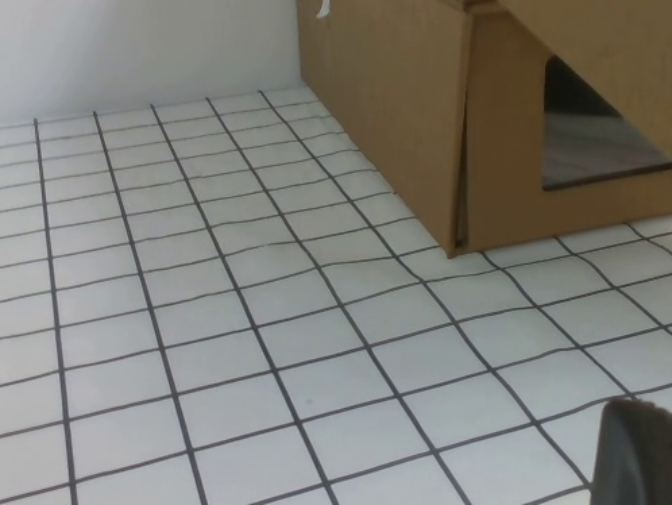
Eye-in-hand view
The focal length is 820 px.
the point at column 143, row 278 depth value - 481 mm
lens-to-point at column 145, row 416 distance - 375 mm
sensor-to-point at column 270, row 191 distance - 578 mm
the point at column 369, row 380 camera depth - 393 mm
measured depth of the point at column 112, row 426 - 370 mm
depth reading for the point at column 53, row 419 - 376 mm
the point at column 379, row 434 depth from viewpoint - 361 mm
